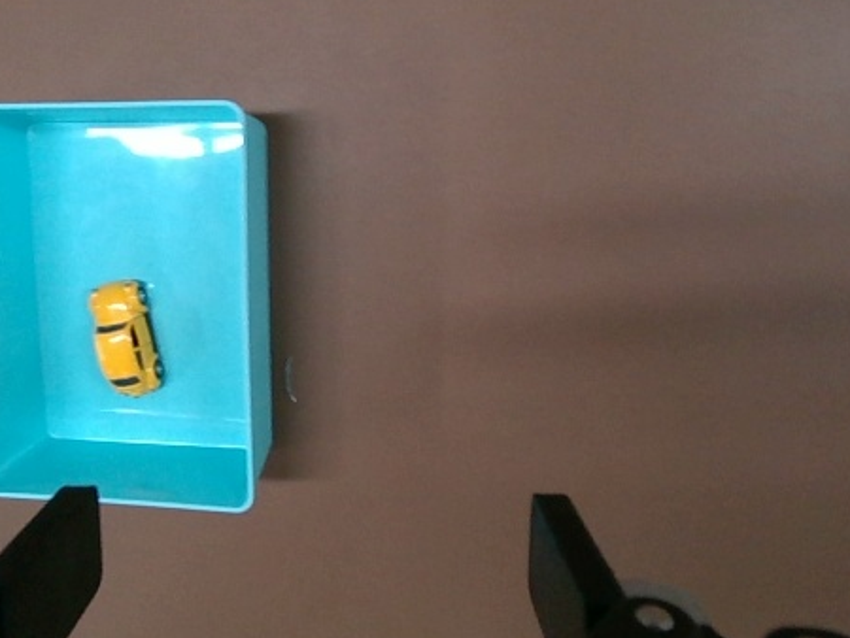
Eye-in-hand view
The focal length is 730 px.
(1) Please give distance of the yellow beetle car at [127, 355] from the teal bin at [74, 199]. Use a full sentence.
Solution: distance from the yellow beetle car at [127, 355] to the teal bin at [74, 199] is roughly 15.4 centimeters
